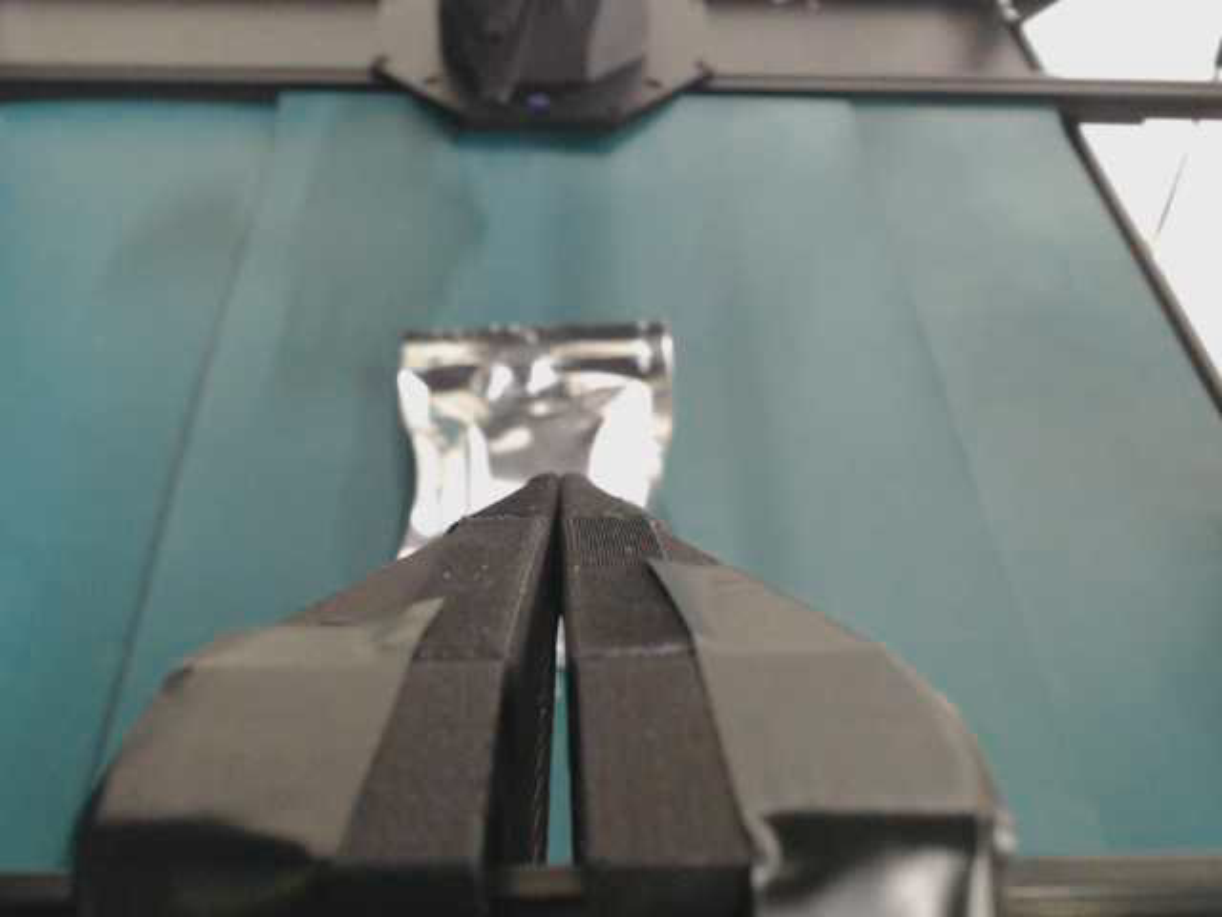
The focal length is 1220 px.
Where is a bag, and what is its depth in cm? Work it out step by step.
Location: (535, 411)
Edges: (409, 442), (670, 432)
Size in the image = √((670 - 409)² + (442 - 432)²) = 261 px
Real size ≈ 12.0 cm
Distance = focal length × real size / size in the image = 1220 × 12.0 / 261 = 56.1 cm
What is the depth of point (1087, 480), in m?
0.552
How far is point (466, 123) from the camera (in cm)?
76.0
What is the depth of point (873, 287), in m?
0.656
